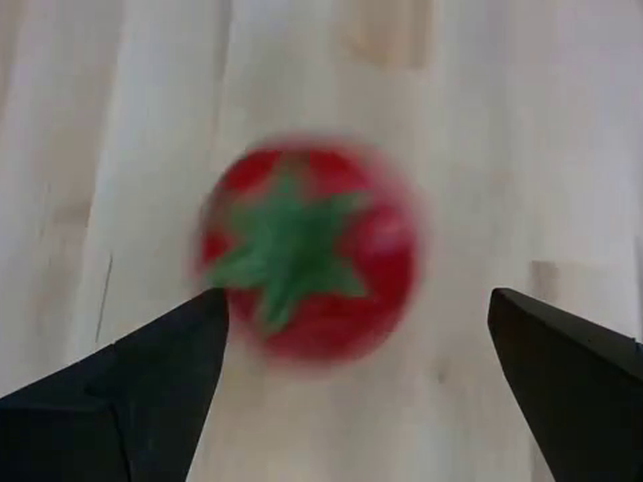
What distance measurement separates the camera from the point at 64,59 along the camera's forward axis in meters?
0.188

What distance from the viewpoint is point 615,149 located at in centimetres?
18.2

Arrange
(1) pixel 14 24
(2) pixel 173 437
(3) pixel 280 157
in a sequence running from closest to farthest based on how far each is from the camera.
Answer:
(2) pixel 173 437
(3) pixel 280 157
(1) pixel 14 24

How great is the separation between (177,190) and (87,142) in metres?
0.044

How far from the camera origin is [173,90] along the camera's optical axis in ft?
0.610

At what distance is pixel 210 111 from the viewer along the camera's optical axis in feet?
0.604

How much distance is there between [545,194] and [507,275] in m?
0.038

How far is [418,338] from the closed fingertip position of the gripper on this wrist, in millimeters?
67

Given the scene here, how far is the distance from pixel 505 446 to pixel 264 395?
0.301 feet

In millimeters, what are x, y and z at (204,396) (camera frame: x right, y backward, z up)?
(-24, -92, -33)

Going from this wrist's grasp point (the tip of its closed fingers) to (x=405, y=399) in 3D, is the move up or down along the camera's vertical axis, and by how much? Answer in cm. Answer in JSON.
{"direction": "down", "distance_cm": 4.2}

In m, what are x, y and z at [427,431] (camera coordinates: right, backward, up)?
(0.040, -0.162, -0.071)

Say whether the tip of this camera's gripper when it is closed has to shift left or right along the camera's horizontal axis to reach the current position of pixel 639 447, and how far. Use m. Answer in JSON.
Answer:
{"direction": "right", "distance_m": 0.034}

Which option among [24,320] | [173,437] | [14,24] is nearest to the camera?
[173,437]

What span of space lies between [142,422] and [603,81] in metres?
0.217

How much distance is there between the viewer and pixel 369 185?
12.1 centimetres

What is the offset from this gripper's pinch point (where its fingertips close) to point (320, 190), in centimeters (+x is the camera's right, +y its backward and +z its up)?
(-1.3, -0.9, 3.1)

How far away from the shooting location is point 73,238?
174mm

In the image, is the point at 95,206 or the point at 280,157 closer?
the point at 280,157

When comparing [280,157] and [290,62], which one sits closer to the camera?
[280,157]

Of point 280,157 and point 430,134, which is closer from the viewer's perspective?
point 280,157

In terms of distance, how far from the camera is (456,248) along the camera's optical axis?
0.174 metres

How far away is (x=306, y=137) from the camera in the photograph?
0.182m

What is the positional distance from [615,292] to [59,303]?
0.716 ft

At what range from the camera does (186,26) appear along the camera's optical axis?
192 millimetres

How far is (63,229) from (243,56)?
10.3cm

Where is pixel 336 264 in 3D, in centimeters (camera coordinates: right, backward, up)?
(0.4, -11.5, -0.6)
